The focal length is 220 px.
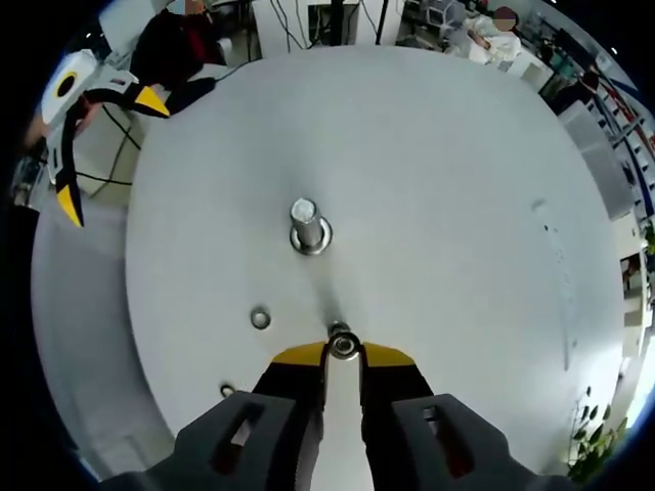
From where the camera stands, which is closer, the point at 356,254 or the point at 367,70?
the point at 356,254

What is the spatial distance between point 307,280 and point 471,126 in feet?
1.10

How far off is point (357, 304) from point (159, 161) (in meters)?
0.34

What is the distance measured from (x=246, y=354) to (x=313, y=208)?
144mm

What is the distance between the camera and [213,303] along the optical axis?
182mm

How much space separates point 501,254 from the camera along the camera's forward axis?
0.20 metres

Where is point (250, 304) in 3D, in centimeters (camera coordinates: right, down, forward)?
(-7.7, 4.9, 18.3)

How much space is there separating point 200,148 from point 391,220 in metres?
0.26

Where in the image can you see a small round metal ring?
(344, 342)

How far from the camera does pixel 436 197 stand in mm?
215

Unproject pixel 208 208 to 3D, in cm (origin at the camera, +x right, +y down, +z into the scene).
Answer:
(-13.8, -4.6, 20.6)

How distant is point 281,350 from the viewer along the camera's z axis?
17.4 centimetres

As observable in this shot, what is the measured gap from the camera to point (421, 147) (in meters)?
0.23

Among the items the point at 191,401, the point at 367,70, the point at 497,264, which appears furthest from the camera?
the point at 367,70

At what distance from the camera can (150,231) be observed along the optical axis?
0.648 feet

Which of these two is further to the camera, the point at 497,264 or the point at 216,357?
the point at 497,264

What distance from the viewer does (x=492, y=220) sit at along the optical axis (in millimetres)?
212

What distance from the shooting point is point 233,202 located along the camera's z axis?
20.8cm
